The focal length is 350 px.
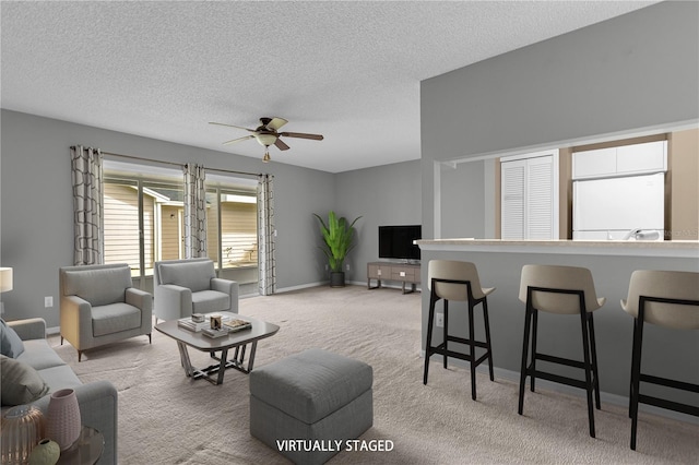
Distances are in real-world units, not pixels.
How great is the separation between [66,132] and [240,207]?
9.57 feet

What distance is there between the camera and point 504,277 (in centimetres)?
285

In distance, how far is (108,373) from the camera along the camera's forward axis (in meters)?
2.96

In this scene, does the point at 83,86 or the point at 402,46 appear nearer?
the point at 402,46

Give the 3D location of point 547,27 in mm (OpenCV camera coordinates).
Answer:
(1394, -1440, 2486)

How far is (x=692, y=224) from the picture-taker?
367 centimetres

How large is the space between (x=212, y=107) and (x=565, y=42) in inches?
133

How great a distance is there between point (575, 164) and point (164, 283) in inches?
212

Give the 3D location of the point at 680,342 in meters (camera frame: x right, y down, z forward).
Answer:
(2.03, 0.67, 2.16)

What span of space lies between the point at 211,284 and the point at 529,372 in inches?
155

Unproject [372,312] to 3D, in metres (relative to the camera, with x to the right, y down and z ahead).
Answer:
(0.34, 1.17, 5.17)

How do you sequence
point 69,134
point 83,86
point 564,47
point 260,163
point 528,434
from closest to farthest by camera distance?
point 528,434
point 564,47
point 83,86
point 69,134
point 260,163

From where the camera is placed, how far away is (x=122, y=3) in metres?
2.14

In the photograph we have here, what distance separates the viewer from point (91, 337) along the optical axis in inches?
130

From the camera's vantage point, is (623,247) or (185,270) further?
(185,270)

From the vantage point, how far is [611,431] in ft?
6.75

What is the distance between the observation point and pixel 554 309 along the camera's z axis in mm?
2219

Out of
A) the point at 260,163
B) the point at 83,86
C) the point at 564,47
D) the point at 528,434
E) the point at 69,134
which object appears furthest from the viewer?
the point at 260,163

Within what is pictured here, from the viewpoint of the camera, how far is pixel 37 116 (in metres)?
4.14

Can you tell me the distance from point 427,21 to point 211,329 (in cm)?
275

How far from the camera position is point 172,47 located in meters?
2.64

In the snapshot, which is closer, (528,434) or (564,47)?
(528,434)

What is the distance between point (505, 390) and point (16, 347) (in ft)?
10.7
